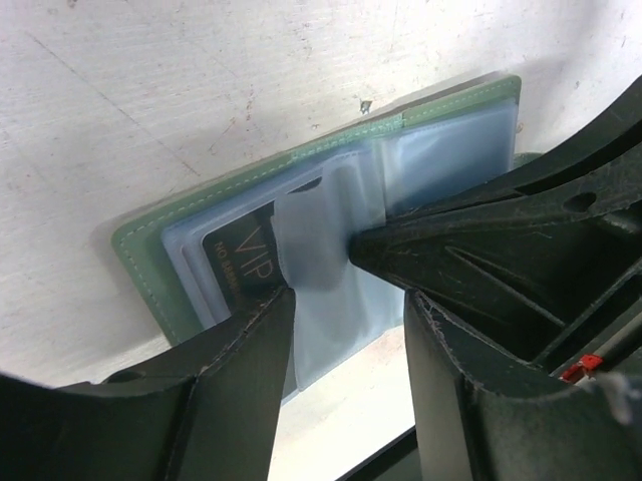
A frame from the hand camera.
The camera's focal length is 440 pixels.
How much does the wrist need to advance for the fingertips to be even with the dark bluish VIP card?
6 mm ahead.
